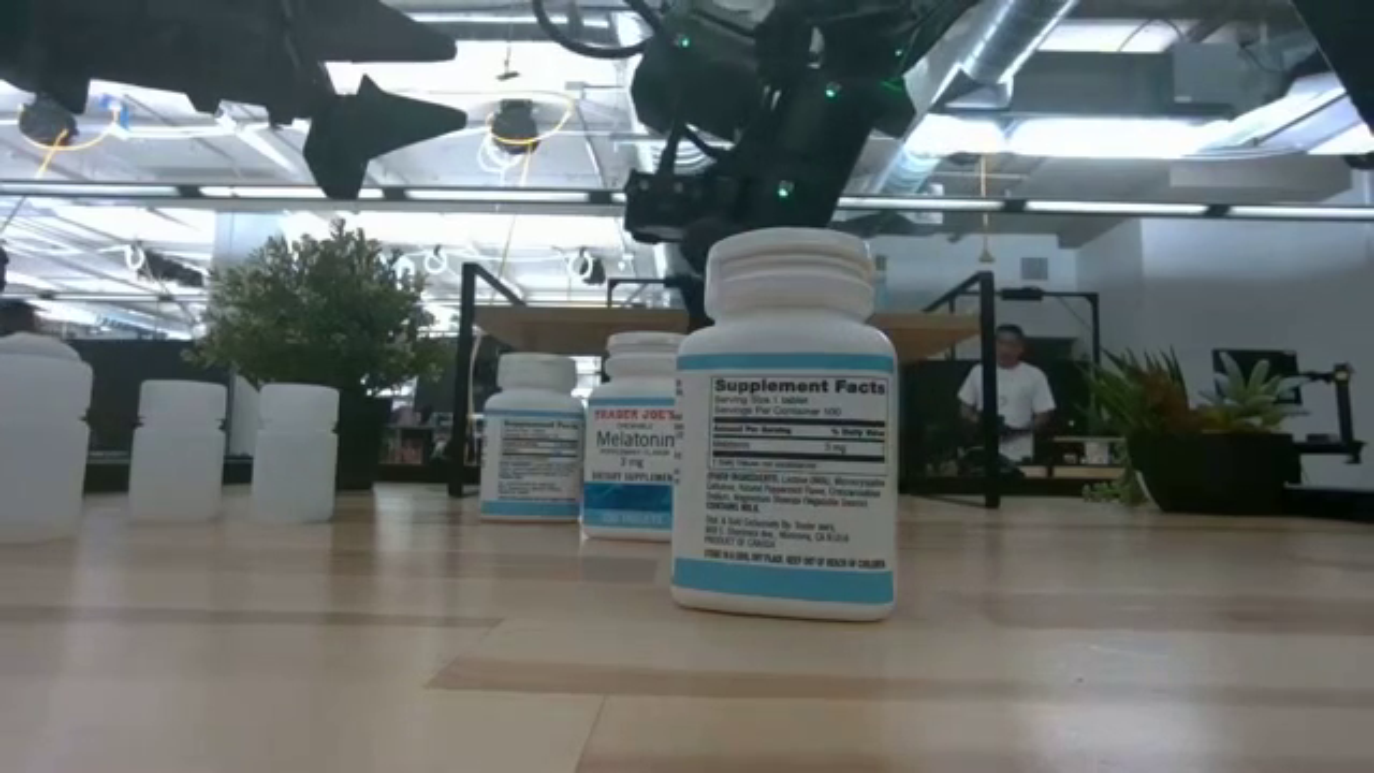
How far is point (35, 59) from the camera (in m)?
0.364
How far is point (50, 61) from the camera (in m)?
0.367
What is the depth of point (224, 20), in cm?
37.1
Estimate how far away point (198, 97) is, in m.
0.395
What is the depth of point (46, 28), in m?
0.362
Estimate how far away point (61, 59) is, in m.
0.373
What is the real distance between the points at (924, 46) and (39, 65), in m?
0.481
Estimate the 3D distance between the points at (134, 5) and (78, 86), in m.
0.064
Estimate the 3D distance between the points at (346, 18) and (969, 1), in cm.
34.8
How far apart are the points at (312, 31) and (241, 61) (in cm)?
5.7
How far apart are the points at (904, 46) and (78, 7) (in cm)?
43.5
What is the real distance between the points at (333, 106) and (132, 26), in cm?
9.9
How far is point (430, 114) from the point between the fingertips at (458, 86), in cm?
3.2
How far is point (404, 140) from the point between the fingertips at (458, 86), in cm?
5.1
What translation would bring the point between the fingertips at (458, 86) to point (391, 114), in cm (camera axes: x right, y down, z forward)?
-4.7, 1.0, 1.8
